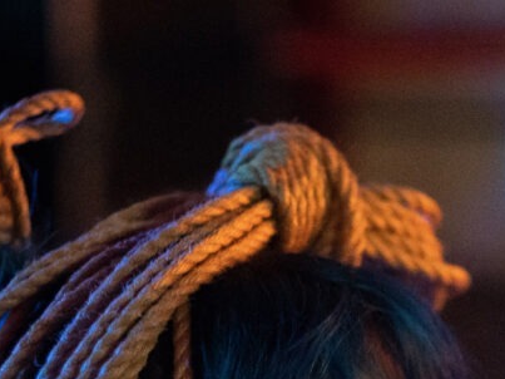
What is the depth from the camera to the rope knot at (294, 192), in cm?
106.0
